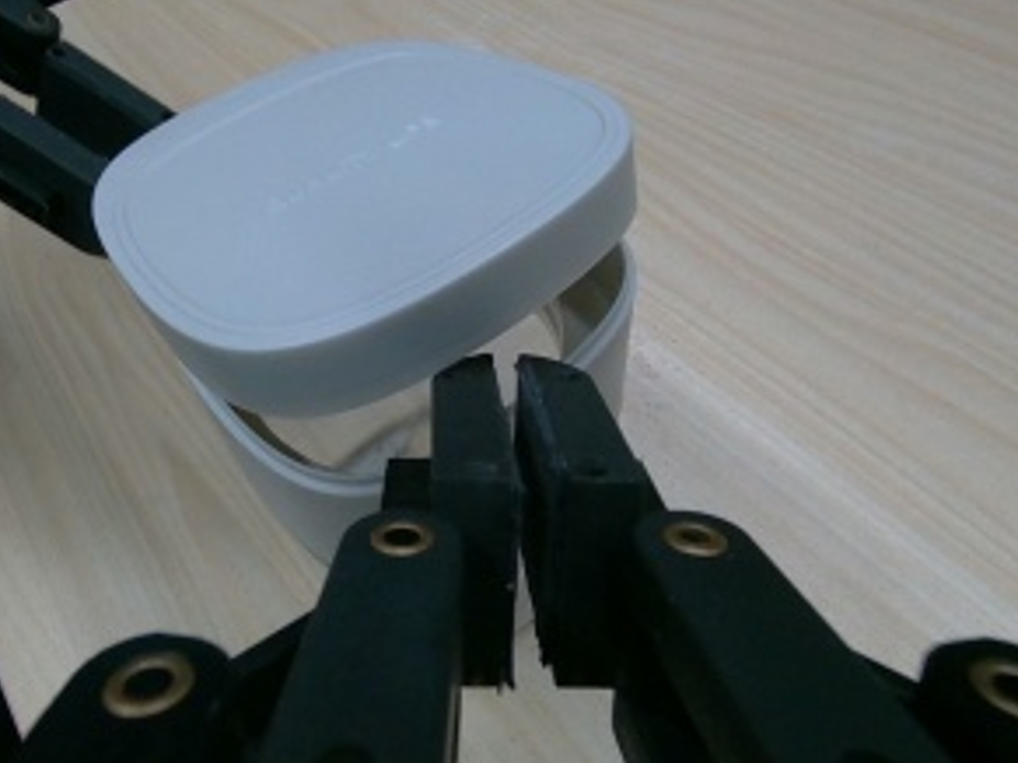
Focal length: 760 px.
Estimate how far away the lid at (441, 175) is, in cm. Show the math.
True span: about 6.5 cm
Opposite edges: (159, 317), (604, 95)
Span in pixels = sqrt((604 - 159)^2 + (317 - 95)^2) = 497 px
Depth = focal length * true span / span in pixels = 760 * 6.5 / 497 = 9.9 cm
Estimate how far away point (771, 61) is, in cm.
32.0
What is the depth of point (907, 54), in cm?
31.3
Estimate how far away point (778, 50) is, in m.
0.32
